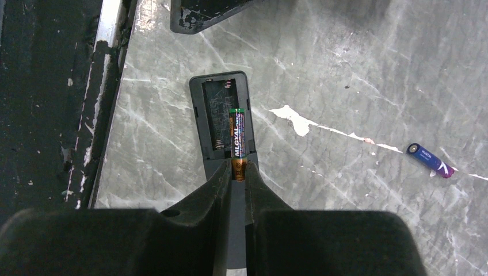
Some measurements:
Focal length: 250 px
fingertips to the purple-blue battery: 144 millimetres
